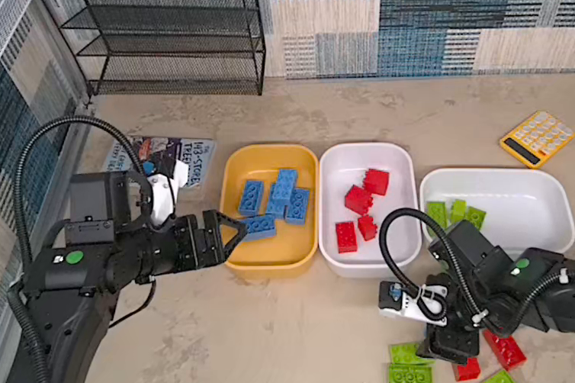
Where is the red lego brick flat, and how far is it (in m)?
(349, 234), 0.975 m
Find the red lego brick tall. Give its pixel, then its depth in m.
(376, 181), 1.039 m
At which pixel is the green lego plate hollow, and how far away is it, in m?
(400, 378), 0.831 m
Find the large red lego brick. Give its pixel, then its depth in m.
(360, 201), 1.017 m
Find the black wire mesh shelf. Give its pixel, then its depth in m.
(146, 8), 1.120 m
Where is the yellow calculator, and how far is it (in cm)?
(538, 136), 112.6 cm
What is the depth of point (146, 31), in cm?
116.3
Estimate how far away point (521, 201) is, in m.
1.022
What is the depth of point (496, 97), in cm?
122.5
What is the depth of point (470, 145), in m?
1.119
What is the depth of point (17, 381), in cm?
45.6
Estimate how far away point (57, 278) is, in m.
0.531
